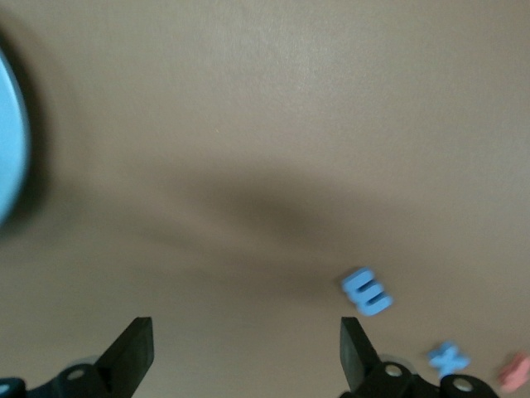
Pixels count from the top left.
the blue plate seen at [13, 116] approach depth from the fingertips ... 5.9 cm
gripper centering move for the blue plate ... 16.0 cm left, then 11.5 cm up
